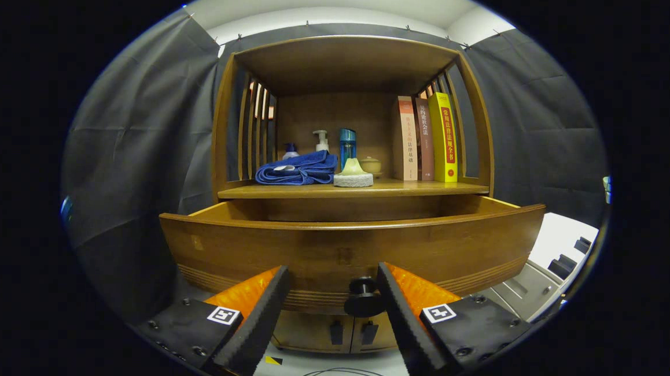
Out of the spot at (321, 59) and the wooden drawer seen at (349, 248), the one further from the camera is the spot at (321, 59).
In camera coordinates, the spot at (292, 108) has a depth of 65.1 cm.
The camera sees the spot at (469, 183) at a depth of 36.0 cm.
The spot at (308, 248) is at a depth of 14.7 cm.
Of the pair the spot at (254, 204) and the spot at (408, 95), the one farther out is the spot at (408, 95).
